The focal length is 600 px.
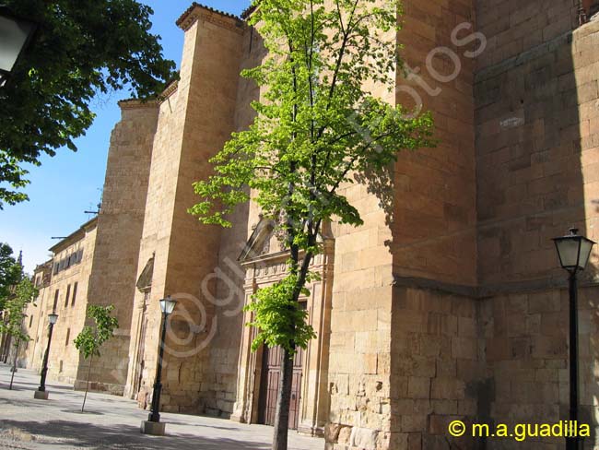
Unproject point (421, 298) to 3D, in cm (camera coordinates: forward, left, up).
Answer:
(909, -186, -112)

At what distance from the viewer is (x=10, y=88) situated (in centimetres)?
711

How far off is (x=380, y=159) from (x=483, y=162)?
9.00 feet

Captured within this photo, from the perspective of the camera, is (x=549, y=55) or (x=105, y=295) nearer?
(x=549, y=55)

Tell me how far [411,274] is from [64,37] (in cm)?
576

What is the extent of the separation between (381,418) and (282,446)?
1517mm

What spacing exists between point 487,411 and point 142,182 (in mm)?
20717

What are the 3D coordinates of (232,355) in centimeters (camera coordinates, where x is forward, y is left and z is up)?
(1596, 179, -349)

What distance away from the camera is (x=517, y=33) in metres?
10.4

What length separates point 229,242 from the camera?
1761cm

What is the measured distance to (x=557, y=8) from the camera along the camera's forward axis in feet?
32.2

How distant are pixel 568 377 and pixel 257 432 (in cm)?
662

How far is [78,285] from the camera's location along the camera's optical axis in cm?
3091

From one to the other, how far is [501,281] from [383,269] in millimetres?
2046

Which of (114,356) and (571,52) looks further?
(114,356)

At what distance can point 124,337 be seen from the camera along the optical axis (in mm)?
25000

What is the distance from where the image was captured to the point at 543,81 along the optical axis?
31.6 ft

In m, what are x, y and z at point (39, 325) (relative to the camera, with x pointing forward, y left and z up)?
(44.69, 19.53, -7.57)

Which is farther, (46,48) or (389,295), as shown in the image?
(389,295)

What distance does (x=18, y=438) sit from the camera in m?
8.49

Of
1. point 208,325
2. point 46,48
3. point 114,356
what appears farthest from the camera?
point 114,356

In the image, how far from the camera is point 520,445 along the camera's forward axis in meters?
8.70

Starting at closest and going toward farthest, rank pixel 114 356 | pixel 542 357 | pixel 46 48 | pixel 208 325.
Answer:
pixel 46 48, pixel 542 357, pixel 208 325, pixel 114 356
